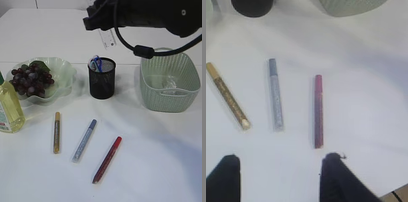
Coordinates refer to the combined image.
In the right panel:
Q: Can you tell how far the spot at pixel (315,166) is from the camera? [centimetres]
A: Estimated at 52.3cm.
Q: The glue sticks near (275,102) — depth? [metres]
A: Close to 0.540m.
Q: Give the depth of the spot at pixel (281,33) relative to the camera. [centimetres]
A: I'd say 60.2cm.
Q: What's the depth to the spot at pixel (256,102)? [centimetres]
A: The depth is 53.7cm.
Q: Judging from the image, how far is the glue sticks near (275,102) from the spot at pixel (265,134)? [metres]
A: Around 0.055m.
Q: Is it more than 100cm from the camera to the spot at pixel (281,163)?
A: No
